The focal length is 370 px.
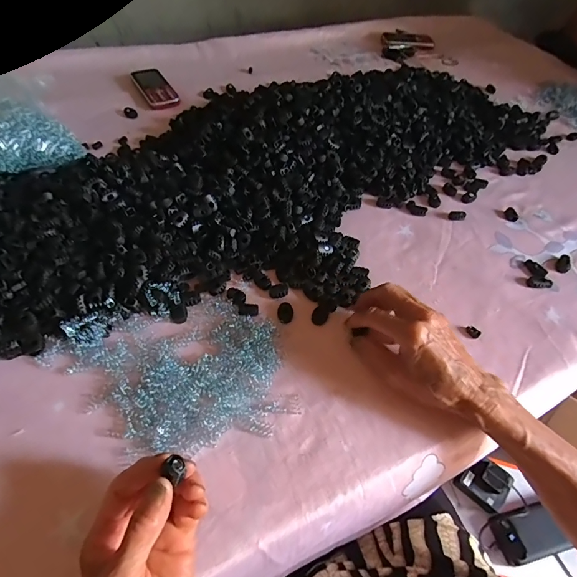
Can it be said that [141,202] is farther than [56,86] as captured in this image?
No

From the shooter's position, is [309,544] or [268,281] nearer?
[309,544]

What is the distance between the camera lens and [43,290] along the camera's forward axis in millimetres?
385

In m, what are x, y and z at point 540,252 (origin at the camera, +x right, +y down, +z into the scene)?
(0.338, -0.049, 0.500)

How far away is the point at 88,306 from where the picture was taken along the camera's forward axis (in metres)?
0.38

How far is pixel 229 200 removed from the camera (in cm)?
46.6

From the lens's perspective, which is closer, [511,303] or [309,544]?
[309,544]

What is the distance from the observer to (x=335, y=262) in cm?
44.6

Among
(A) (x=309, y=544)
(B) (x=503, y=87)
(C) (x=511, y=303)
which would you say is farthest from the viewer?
(B) (x=503, y=87)

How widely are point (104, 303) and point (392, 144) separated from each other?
44.6 centimetres

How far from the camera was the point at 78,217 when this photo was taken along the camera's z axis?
17.43 inches

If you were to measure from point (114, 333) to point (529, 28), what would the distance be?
1509 millimetres

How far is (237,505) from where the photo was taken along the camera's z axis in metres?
0.30

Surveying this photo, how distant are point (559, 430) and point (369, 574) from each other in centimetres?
62.9

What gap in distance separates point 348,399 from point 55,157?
507 mm

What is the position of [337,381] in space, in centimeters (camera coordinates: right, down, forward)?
(4.8, 9.1, 36.8)

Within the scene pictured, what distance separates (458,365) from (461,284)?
159mm

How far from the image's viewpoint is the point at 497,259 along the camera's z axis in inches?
19.19

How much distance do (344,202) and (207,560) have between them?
1.389ft

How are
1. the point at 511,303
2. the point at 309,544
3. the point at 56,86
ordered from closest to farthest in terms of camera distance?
the point at 309,544 < the point at 511,303 < the point at 56,86

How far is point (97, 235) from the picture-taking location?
0.43 m

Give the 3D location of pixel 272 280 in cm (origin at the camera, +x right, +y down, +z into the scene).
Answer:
(-1.9, -1.0, 43.9)

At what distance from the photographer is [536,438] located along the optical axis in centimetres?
31.6
